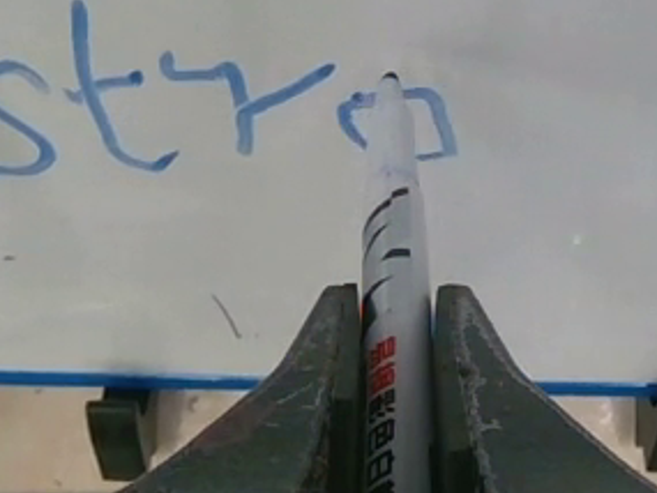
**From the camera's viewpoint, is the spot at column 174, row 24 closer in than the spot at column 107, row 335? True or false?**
True.

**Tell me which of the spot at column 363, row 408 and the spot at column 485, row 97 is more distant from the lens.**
The spot at column 485, row 97.

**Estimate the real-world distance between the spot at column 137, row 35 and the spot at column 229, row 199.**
Approx. 47 millimeters.

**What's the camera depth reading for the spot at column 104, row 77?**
Approx. 201 millimeters.

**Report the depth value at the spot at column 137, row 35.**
Approx. 193 millimeters.

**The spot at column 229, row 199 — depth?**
Approx. 225 millimeters.

